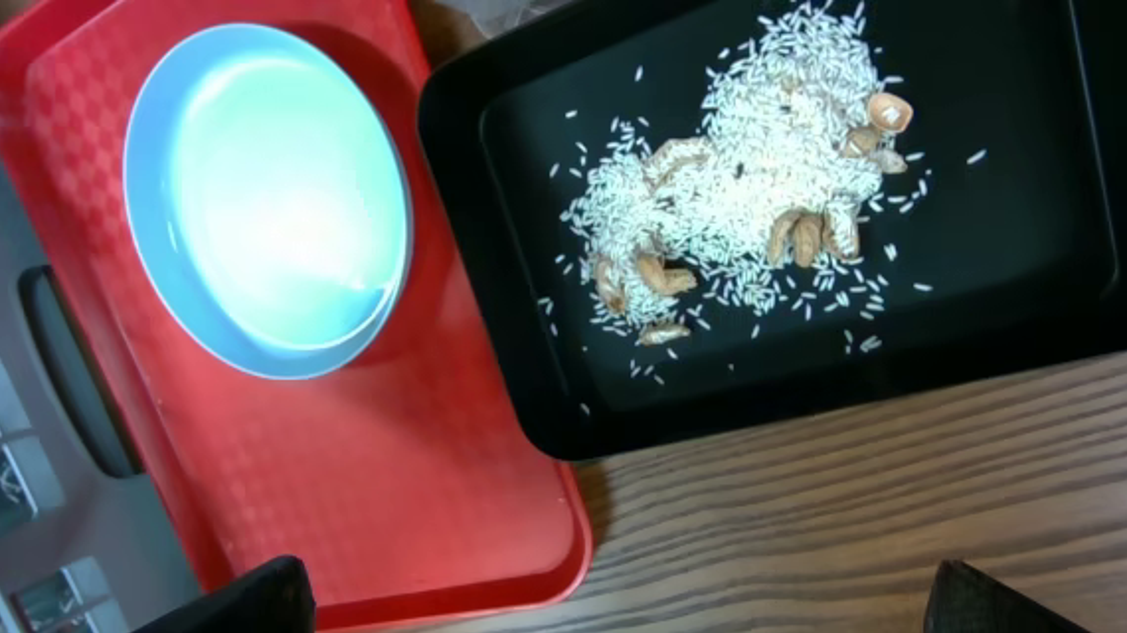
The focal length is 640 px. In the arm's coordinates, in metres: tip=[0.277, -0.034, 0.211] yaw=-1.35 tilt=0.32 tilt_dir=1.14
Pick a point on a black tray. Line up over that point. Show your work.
Black tray: pixel (1052, 244)
Going straight down, the gripper lands at: (741, 324)
Error right in the picture ≈ 0.123 m
Error up in the picture ≈ 0.039 m
Picture right, in the arm's axes = (cos(yaw), sin(yaw)) = (cos(-1.35), sin(-1.35)) = (0.219, -0.976)
Picture up, in the arm's axes = (-sin(yaw), cos(yaw)) = (0.976, 0.219)
Move = error right × picture right + error up × picture up = 0.123 × (0.219, -0.976) + 0.039 × (0.976, 0.219) = (0.065, -0.112) m
Goal = tip + move = (0.277, -0.034) + (0.065, -0.112) = (0.342, -0.146) m
Distance to move = √(0.065² + (-0.112)²) = 0.129 m
Lined up already (within 0.02 m)? 0.129 ≥ 0.02, so no
